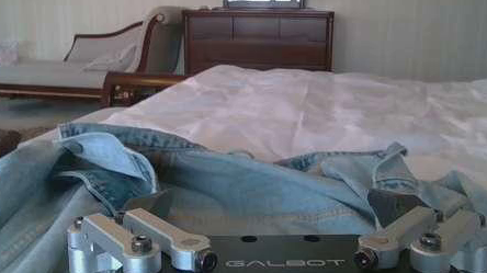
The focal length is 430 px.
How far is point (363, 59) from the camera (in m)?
3.685
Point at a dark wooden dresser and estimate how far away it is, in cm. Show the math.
Pixel: (260, 38)
Endpoints: (185, 42), (331, 38)
Size in pixels = √((331 − 185)² + (42 − 38)²) = 146 px
Actual size ≈ 112.8 cm
Distance = focal length × actual size ÷ size in pixels = 430 × 112.8 ÷ 146 = 332.2 cm
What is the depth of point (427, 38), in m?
3.568
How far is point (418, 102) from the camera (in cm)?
131.9
